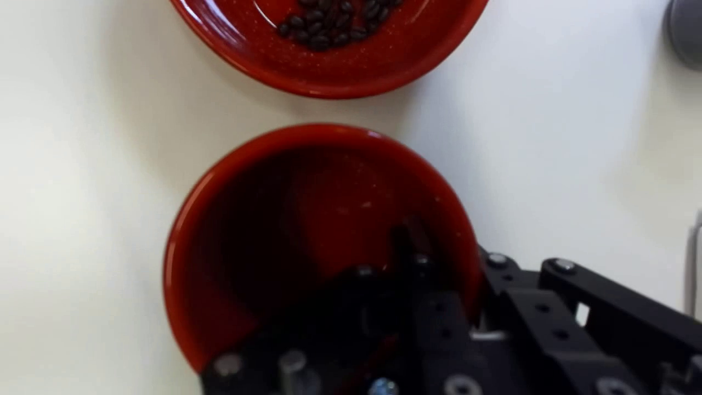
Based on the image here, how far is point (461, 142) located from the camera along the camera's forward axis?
0.874 feet

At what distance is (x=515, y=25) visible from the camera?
261 mm

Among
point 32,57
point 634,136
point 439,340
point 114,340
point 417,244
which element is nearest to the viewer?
point 439,340

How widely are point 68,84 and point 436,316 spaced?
0.816 ft

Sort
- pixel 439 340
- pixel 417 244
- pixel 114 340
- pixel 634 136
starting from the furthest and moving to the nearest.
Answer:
pixel 634 136
pixel 114 340
pixel 417 244
pixel 439 340

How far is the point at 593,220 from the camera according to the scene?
0.947ft

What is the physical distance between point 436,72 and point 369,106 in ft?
0.159

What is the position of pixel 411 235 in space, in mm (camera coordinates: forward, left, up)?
(151, -22, -14)

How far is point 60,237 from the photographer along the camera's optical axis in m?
0.244

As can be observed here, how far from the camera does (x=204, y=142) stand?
246mm

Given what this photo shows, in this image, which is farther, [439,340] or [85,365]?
[85,365]

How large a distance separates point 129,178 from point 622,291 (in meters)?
0.251

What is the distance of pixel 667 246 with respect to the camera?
0.300 metres

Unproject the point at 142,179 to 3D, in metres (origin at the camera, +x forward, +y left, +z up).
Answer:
(0.244, 0.127, 0.012)

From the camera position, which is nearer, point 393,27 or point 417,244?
point 417,244

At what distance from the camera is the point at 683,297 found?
30.8cm

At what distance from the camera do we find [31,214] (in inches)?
9.47

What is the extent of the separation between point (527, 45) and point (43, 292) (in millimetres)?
343

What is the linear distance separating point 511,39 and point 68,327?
0.336m

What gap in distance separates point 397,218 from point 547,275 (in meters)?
0.074

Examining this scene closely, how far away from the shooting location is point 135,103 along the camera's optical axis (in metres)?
0.238

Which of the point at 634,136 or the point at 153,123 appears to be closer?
the point at 153,123

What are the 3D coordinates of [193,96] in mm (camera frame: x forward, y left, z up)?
(241, 95, 61)
